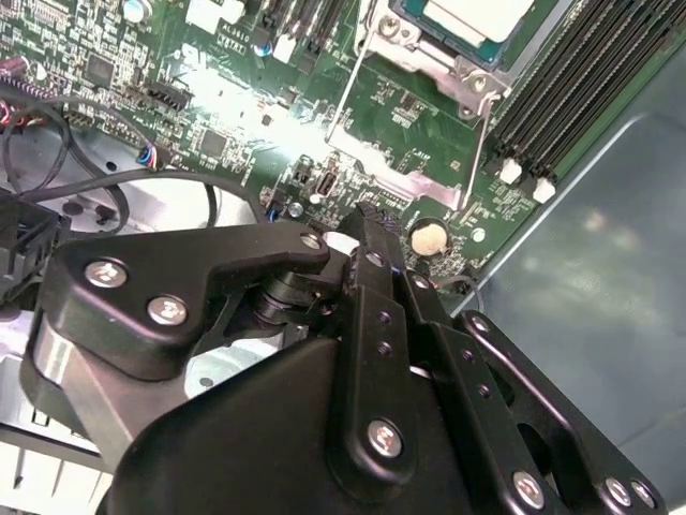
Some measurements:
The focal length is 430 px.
Input: Give me the depth of the cpu cover @ <428, 59>.
Output: 7.1 inches
Input: how about the surface at <473, 116>, is it farther than 3.7 inches from the camera
Return a boolean.
Output: true
Input: I'd like the distance from the camera to the surface at <319, 397>.
Output: 2.8 inches
Input: Guess how far the surface at <326, 474> is from the lens.
Output: 2.4 inches
Input: How far is the surface at <473, 116> located from the cpu cover @ <428, 59>?
Output: 1.4 inches
Input: is the surface at <634, 78> nearer to camera compared to the surface at <84, 245>
Return a boolean.
Output: false
Input: Which is more close to camera, the surface at <507, 308> or the surface at <220, 30>?
Output: the surface at <220, 30>
